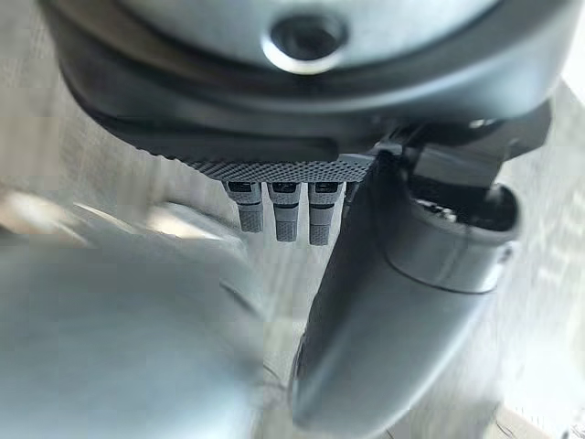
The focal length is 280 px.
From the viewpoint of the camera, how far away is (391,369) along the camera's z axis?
0.067 metres

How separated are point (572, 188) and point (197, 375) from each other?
1.700m

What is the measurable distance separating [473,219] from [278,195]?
112mm

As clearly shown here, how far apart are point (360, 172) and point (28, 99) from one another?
0.625 m

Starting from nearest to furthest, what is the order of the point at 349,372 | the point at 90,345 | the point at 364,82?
the point at 364,82
the point at 349,372
the point at 90,345

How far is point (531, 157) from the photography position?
3.446 ft

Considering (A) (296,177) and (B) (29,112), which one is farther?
(B) (29,112)

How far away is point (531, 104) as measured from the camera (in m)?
0.046

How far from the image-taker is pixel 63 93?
46.3 centimetres

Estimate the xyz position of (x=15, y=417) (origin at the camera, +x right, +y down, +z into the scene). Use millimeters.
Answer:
(-98, 63, 90)

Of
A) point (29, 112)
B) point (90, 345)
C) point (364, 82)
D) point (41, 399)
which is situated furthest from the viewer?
point (29, 112)

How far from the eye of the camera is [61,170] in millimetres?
481

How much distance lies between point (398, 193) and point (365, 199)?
0.035 ft

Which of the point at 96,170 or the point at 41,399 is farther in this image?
the point at 96,170

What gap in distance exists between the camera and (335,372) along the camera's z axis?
0.075 meters

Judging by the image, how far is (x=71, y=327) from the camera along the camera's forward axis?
124 millimetres

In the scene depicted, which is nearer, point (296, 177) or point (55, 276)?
point (296, 177)

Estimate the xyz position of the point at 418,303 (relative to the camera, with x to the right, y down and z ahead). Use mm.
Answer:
(22, 15, 55)

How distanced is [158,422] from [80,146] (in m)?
0.544

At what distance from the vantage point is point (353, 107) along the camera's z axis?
4.7 centimetres

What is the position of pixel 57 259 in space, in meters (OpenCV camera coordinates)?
(-0.138, 0.016, 0.153)

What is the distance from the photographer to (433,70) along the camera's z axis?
4.4cm
